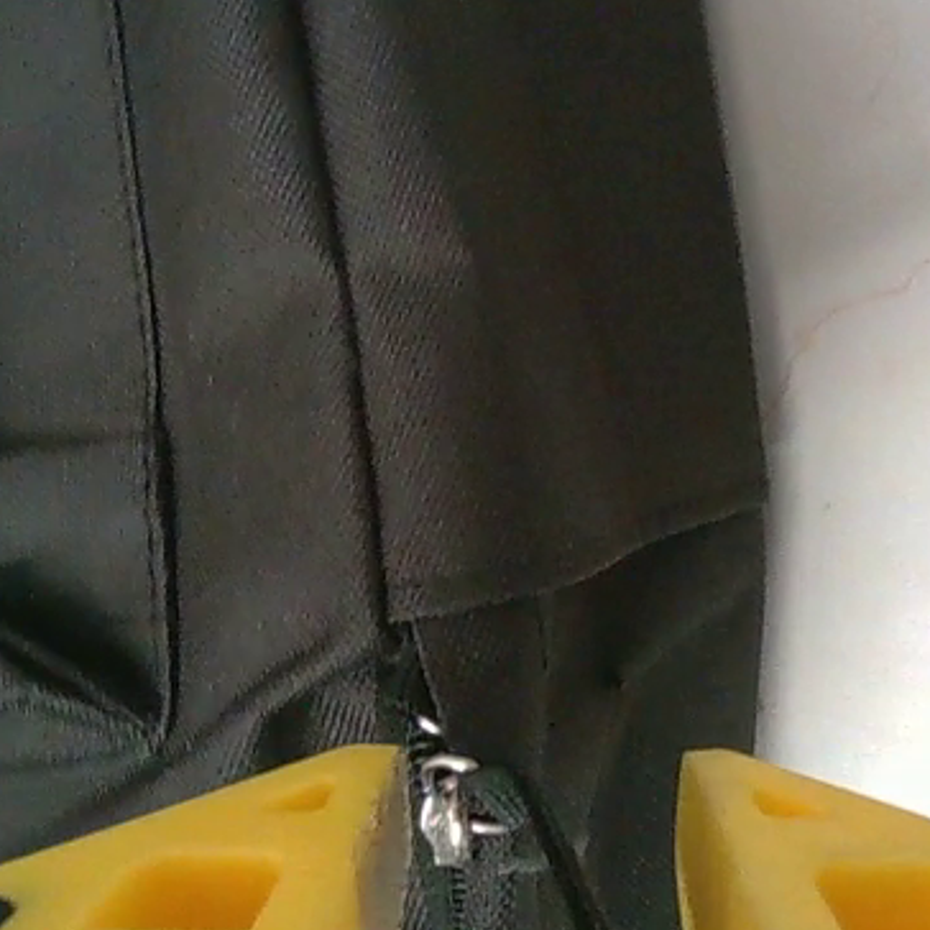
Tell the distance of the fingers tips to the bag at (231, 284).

7.3 cm.

